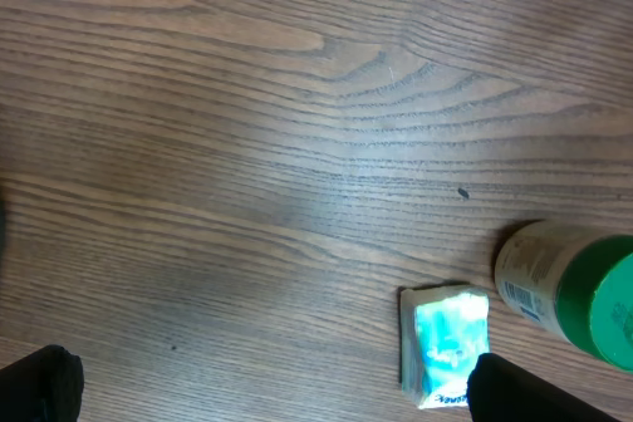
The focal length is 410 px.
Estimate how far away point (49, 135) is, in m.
0.255
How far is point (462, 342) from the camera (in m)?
0.250
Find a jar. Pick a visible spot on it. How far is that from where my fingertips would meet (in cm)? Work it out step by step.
Where the fingertips would meet: pixel (268, 371), depth ≈ 9.5 cm
Jar: pixel (582, 276), depth ≈ 20.0 cm
Forward = object depth − fingertip depth = 20.0 − 9.5 = 10.5 cm
Right of the fingertips ≈ 15.4 cm
Down from the fingertips ≈ -0.9 cm
Straight-line distance = √(forward² + right² + down²) = √(10.5² + 15.4² + (-0.9)²) = 18.7 cm
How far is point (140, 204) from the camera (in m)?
0.263
